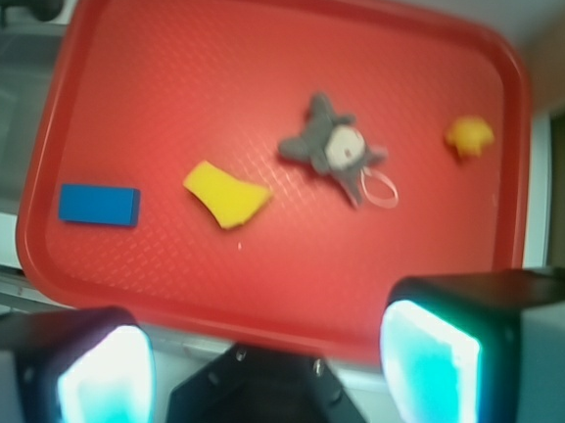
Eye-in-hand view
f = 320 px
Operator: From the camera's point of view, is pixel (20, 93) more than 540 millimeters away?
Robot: No.
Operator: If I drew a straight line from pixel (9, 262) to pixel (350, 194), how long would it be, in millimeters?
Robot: Around 286 millimeters.
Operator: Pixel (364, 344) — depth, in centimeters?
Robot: Around 25.2 centimeters.
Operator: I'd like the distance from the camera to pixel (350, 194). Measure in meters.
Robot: Around 0.258 meters.
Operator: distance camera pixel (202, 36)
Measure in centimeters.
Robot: Around 27.1 centimeters.
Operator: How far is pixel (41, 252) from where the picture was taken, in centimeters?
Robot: Around 24.2 centimeters.
